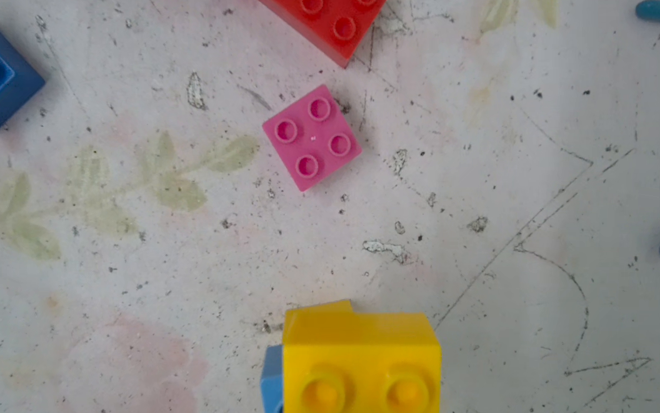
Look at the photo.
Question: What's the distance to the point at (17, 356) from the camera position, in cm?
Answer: 20.1 centimeters

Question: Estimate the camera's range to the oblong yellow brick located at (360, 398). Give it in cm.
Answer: 8.3 centimeters

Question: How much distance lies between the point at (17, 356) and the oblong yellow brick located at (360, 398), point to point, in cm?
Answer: 19.2 centimeters

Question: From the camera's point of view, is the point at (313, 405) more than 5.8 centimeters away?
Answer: Yep

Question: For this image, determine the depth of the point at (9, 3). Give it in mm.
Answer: 186 millimeters

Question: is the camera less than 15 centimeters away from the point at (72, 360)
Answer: Nope

